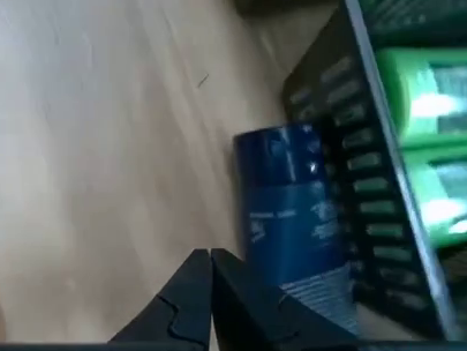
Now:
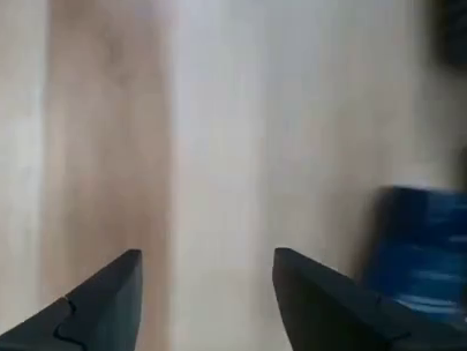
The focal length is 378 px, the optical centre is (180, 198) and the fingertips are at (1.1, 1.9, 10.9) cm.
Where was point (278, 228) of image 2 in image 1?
[135, 230]
